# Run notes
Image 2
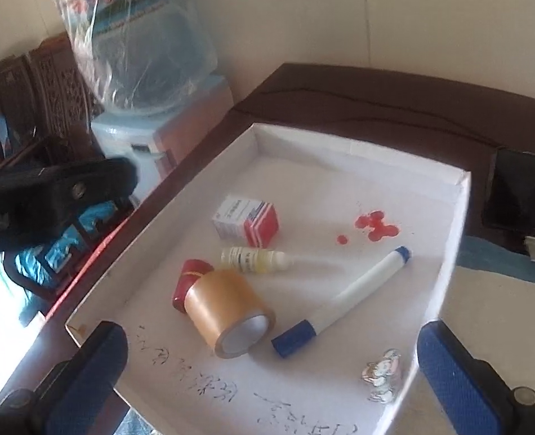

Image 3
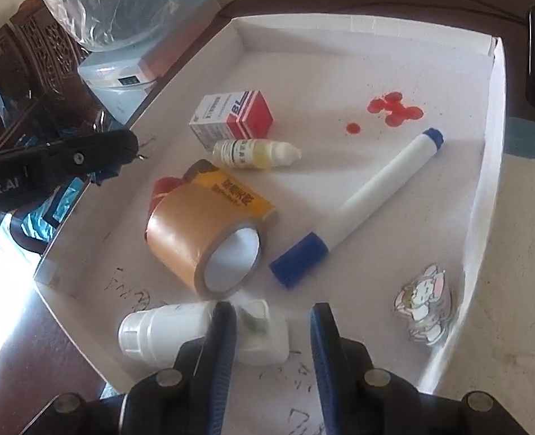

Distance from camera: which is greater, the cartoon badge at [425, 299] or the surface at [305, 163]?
The surface at [305, 163]
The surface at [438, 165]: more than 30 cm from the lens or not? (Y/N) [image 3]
N
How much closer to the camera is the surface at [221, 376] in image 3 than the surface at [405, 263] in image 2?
18.6 cm
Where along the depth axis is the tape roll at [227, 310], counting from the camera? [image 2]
22.3 cm
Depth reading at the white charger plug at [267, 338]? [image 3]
14.8 cm
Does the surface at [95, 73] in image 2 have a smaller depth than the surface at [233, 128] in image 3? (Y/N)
N
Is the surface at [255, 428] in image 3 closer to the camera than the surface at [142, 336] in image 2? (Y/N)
Y
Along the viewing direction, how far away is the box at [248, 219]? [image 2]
30.0 cm
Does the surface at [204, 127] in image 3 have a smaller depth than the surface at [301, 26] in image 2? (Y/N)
Y
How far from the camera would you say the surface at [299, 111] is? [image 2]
48.1 cm
